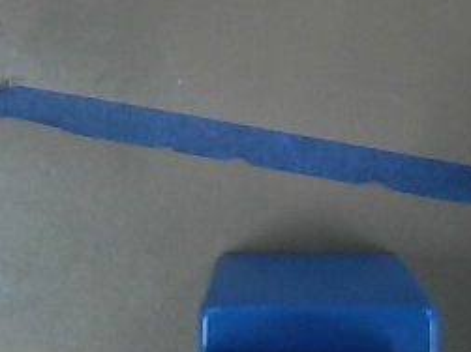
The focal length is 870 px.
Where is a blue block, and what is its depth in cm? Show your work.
Position in the image: (273, 308)
Edge pixels: (203, 300), (438, 321)
Size in pixels = √((438 − 203)² + (321 − 300)²) = 236 px
Physical size ≈ 4.9 cm
Distance = focal length × physical size ÷ size in pixels = 870 × 4.9 ÷ 236 = 18.1 cm
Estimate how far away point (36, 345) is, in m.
0.232
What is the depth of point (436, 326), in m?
0.178
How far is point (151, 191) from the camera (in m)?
0.224
